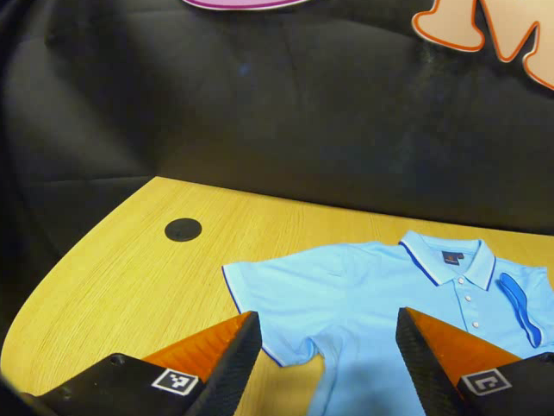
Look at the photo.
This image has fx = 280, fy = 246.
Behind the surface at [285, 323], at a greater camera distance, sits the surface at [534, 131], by 47 millimeters.
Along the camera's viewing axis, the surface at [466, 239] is 384 millimeters out.
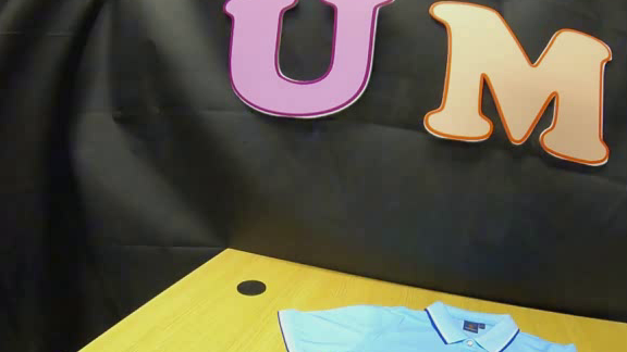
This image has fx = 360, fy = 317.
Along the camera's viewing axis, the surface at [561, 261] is 503 millimeters out.
